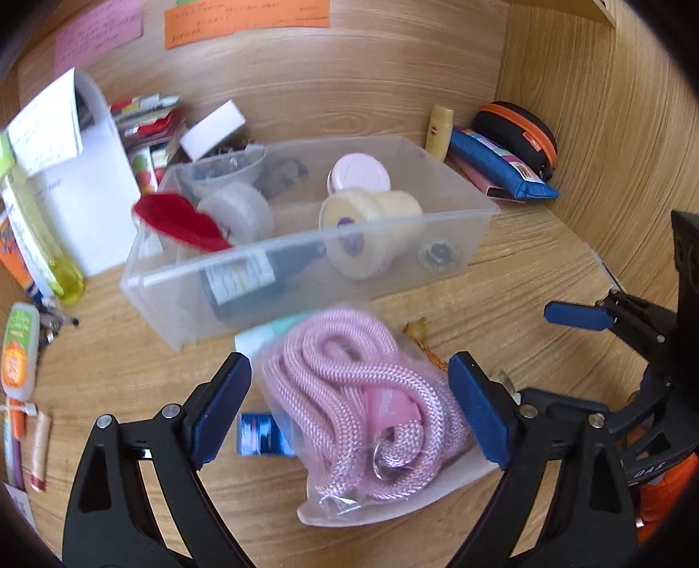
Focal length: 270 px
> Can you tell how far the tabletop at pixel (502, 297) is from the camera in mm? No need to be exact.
216 mm
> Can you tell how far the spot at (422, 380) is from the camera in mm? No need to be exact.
104 mm
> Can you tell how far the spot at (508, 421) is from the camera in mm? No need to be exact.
62 mm
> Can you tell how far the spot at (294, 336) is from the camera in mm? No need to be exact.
150 mm
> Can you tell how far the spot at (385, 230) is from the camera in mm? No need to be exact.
153 mm
